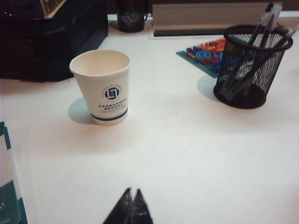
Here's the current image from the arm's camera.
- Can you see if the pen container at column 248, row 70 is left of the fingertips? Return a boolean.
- False
